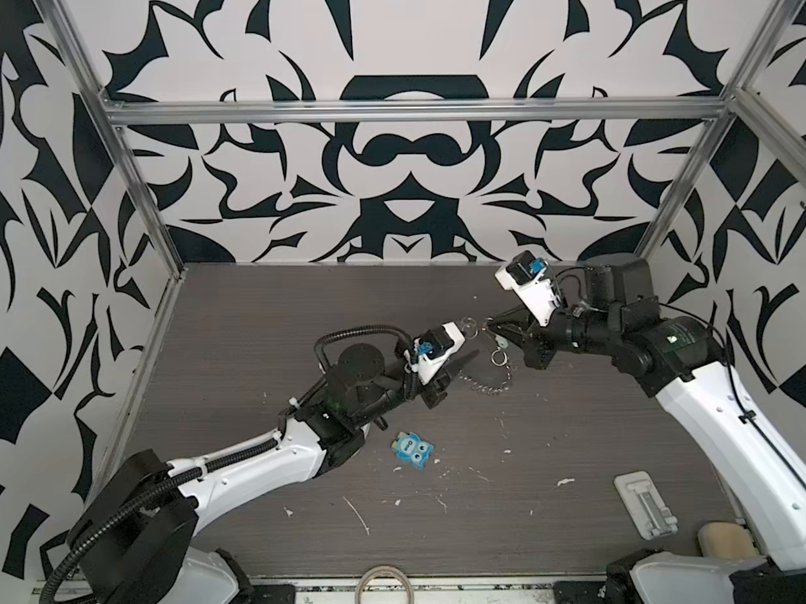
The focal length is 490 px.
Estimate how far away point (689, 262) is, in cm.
107.9
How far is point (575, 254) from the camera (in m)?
1.26
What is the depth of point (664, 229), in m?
1.16
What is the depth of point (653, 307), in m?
0.55
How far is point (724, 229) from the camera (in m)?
0.97
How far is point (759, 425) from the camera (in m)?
0.45
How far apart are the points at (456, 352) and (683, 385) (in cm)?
25.2
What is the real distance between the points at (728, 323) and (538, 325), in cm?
59.0
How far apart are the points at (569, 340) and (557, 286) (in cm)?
6.8
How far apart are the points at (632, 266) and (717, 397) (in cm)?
15.3
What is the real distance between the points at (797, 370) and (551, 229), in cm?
57.3
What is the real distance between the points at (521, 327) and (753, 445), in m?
0.28
